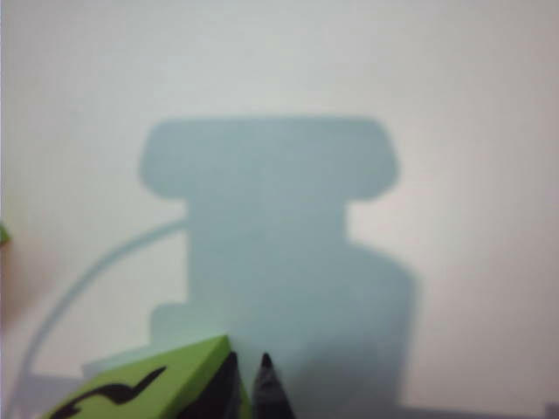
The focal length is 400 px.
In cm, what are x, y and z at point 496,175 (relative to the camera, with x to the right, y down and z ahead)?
(6.3, -1.0, 12.0)

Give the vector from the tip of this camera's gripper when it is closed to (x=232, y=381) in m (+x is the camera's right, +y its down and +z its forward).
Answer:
(-0.003, 0.000, -0.008)

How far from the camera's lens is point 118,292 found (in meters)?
0.14

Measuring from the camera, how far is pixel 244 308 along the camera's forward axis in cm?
13.4

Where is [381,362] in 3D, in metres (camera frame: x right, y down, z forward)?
(0.030, 0.049, 0.128)

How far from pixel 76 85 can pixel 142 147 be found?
0.03 metres

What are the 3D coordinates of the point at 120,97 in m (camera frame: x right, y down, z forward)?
(-0.057, -0.039, 0.137)

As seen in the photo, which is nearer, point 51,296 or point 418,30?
point 418,30

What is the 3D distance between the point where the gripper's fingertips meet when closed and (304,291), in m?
0.04

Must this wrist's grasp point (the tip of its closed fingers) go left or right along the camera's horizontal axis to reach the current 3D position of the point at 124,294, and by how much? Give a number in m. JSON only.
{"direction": "left", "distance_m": 0.048}

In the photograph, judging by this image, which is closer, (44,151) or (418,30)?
(418,30)

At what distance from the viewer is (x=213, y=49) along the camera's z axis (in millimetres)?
131

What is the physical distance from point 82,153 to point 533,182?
0.483 feet

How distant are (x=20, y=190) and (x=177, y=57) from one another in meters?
0.08

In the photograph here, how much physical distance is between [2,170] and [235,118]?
0.295 feet

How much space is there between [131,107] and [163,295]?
6.6 cm

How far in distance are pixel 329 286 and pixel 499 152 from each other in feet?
0.22

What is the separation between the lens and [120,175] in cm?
13.9

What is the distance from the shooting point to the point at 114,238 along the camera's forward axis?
0.460 feet

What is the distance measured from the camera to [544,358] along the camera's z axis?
12.1cm

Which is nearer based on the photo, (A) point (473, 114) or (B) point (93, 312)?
(A) point (473, 114)

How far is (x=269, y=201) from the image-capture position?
0.13m

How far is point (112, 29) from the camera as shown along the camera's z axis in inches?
5.35

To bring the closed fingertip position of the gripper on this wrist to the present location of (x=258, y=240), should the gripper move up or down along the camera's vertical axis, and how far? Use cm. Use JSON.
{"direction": "up", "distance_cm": 2.8}

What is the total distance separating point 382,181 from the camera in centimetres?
12.5
